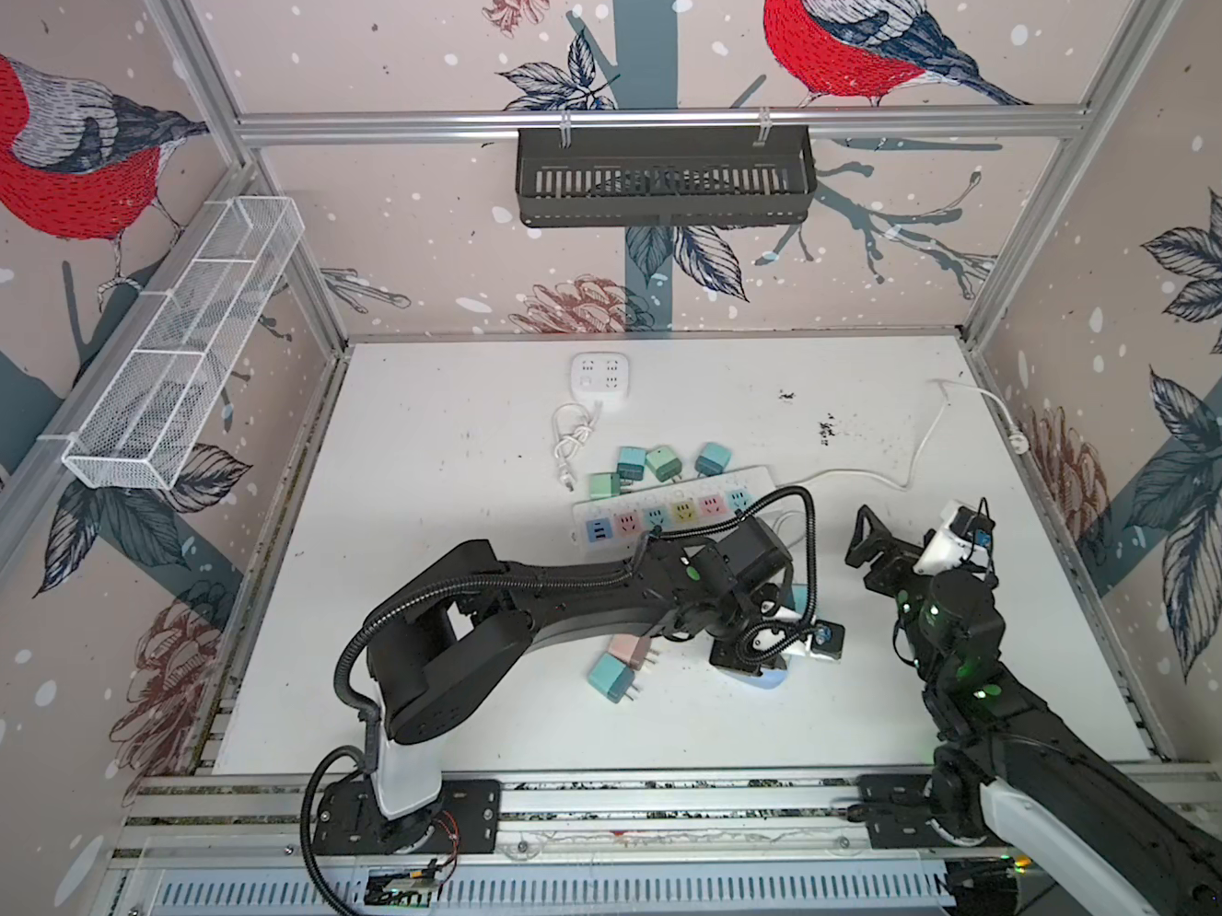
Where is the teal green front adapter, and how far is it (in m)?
(617, 680), 0.822 m
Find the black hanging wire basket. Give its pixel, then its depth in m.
(568, 178), 0.958 m
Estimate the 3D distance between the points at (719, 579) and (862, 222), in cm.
70.8
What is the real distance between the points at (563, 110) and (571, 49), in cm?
8.2
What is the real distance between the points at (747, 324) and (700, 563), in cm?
66.6
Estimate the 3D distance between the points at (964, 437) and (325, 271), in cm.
111.4
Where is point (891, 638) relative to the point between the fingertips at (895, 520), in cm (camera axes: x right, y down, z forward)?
-3.3, 12.4, -6.9
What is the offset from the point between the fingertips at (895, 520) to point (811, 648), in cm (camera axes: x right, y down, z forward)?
-14.9, 10.3, -15.3
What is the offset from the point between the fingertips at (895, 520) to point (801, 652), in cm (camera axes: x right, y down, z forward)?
-15.7, 11.2, -14.1
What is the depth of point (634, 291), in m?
1.214
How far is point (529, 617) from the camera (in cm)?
48.4
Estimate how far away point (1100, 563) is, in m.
0.957
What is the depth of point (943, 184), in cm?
104.9
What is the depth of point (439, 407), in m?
1.139
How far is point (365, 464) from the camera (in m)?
1.065
